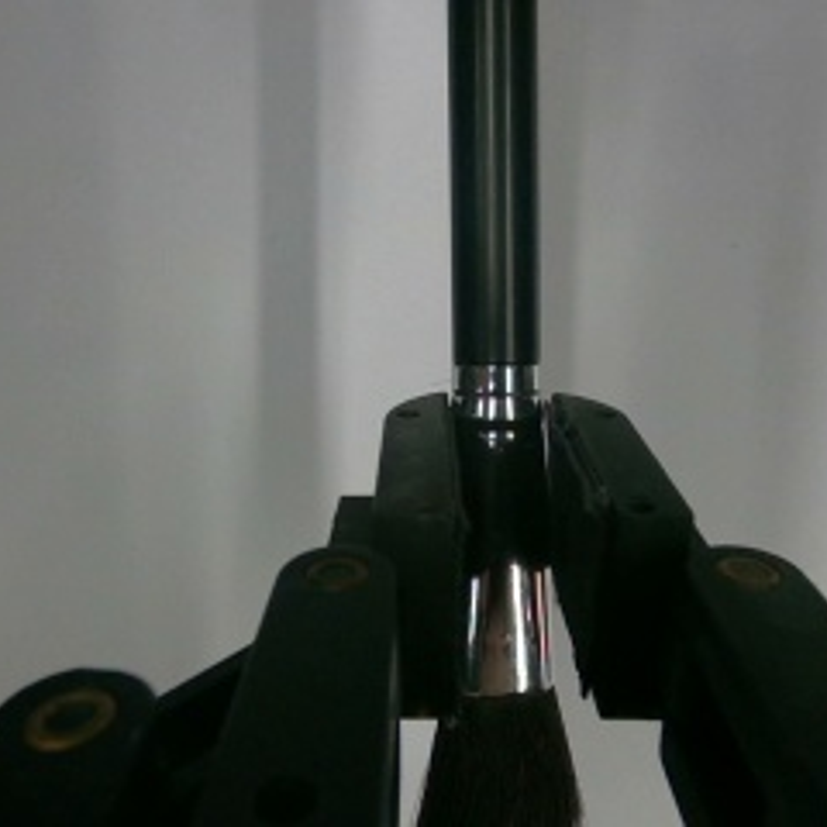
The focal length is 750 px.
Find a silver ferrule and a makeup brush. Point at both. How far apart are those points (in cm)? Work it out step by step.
Silver ferrule: pixel (504, 625), depth: about 9.2 cm
Makeup brush: pixel (501, 770), depth: about 8.7 cm
Offset across the image: about 1.6 cm
Depth offset = 9.2 - 8.7 = 0.5 cm
Total distance = sqrt(offset across the image^2 + depth offset^2) = sqrt(1.6^2 + 0.5^2) = 1.7 cm
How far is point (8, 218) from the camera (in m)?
0.159
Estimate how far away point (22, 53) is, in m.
0.154
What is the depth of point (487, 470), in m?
0.096
